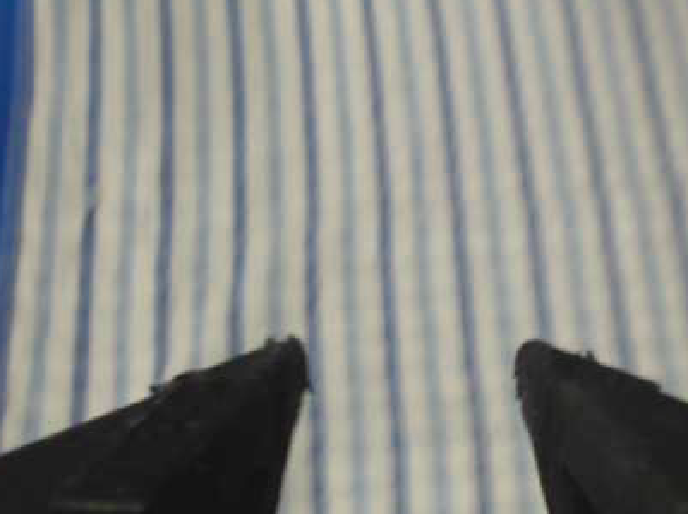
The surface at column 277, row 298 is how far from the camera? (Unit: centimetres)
39.5 centimetres
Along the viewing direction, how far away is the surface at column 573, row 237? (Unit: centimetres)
40.5 centimetres
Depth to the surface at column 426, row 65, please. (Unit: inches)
17.4 inches
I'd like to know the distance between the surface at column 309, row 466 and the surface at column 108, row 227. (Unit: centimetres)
11.8 centimetres
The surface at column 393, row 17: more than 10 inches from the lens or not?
Yes
